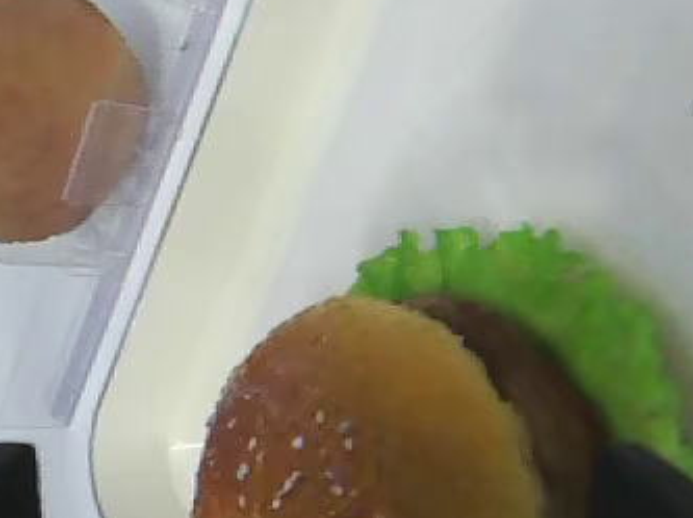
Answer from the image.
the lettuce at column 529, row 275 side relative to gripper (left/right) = right
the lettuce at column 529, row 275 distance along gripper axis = 10 centimeters
